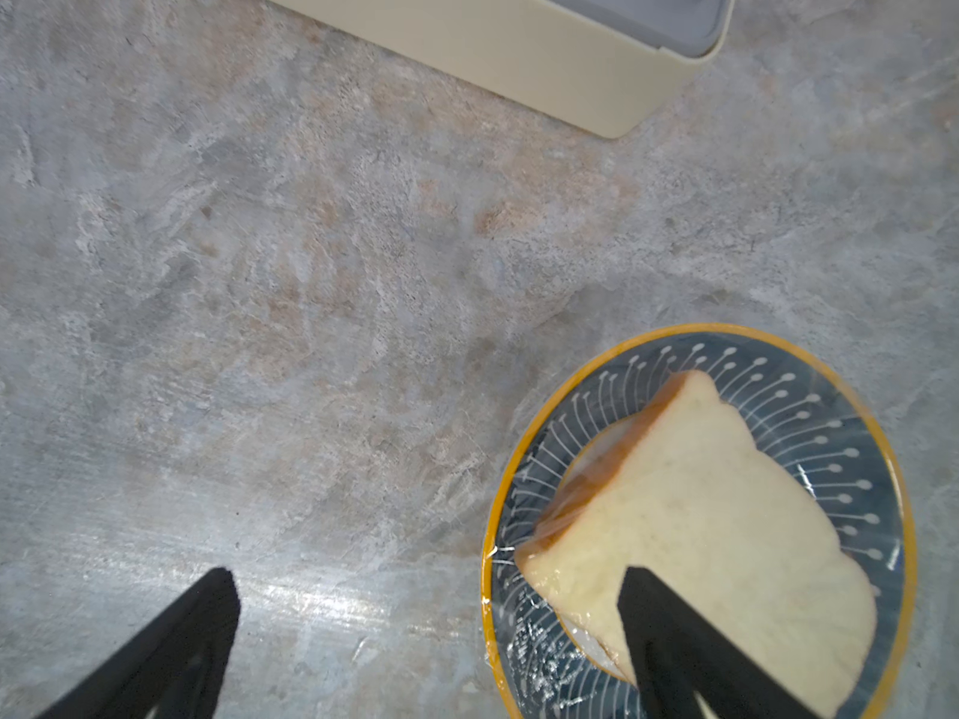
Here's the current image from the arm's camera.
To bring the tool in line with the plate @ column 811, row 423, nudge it right.
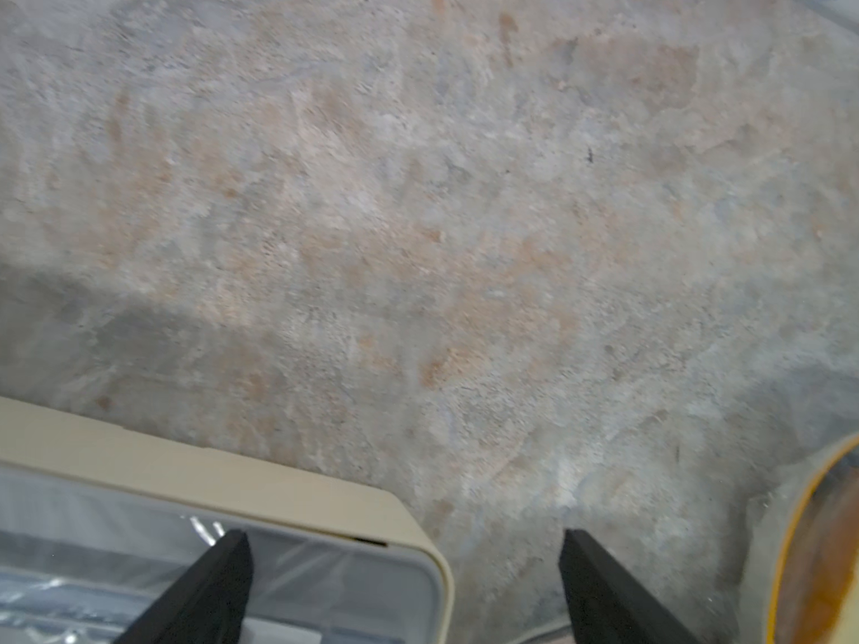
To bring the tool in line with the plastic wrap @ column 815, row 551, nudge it right.
